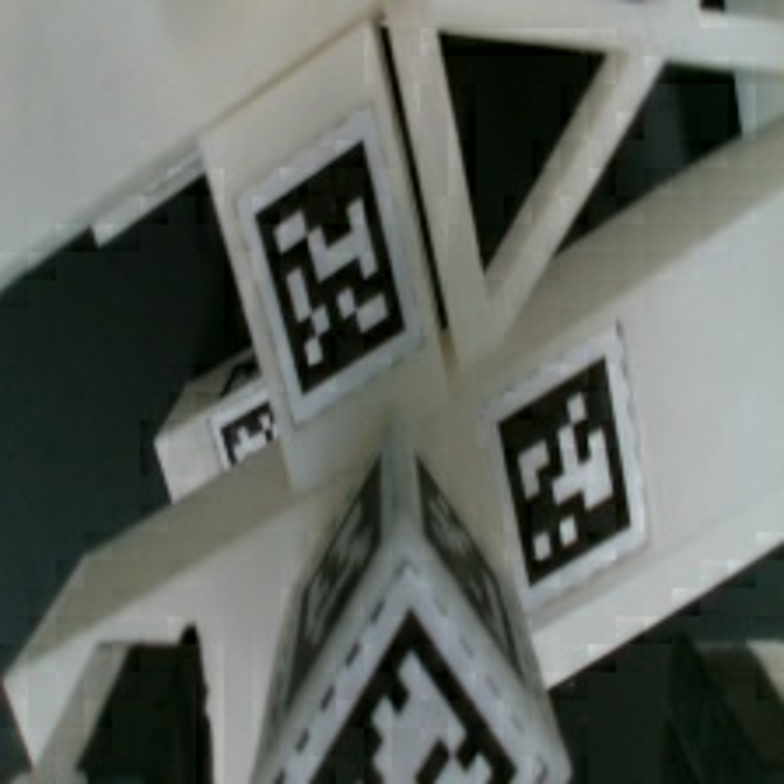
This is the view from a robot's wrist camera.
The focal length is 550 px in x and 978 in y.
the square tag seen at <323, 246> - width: 24 millimeters.
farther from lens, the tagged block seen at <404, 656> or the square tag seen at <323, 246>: The square tag.
